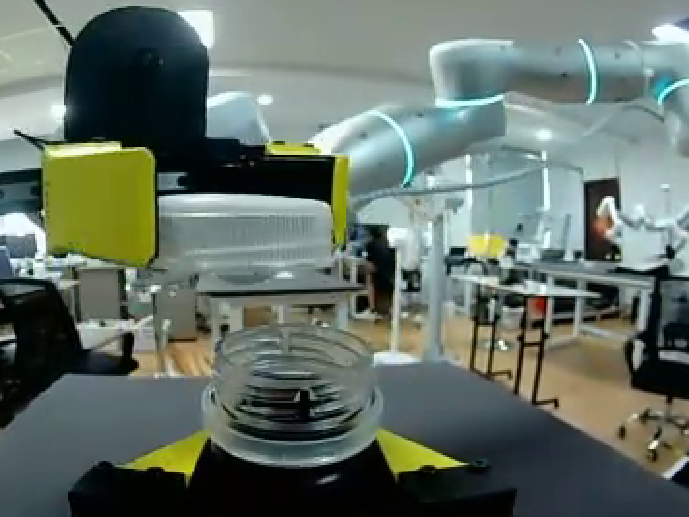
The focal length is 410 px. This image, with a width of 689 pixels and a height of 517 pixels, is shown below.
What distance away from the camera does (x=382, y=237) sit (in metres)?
4.46

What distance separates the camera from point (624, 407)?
7.424ft

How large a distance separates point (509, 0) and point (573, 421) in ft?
8.49

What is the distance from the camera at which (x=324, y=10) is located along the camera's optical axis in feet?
7.30

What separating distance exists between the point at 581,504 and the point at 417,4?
259.7 centimetres

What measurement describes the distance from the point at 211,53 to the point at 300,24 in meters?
0.73

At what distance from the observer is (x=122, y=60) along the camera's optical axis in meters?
0.14

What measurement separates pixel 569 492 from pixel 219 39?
2.97 m

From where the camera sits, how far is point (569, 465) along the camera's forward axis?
0.34 meters

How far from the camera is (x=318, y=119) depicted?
406.1 centimetres

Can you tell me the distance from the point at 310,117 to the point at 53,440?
4.01m

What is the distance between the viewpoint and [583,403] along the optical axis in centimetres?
240.9

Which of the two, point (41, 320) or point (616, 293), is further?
point (616, 293)

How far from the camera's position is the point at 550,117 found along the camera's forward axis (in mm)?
3980

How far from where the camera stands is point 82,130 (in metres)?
0.15

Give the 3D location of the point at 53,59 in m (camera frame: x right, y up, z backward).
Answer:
(-2.024, 1.493, -2.149)

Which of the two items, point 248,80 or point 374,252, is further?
point 374,252

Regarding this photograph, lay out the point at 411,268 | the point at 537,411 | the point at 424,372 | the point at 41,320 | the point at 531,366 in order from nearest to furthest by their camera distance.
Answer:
the point at 537,411, the point at 424,372, the point at 41,320, the point at 531,366, the point at 411,268

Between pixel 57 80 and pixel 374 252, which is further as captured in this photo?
pixel 374 252

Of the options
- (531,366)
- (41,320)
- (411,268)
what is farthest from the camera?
(411,268)

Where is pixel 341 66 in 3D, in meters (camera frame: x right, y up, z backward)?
(0.017, 1.547, -3.072)

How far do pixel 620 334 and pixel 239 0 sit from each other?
4791 mm

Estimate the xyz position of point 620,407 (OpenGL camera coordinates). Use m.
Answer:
(1.985, -0.994, -2.273)
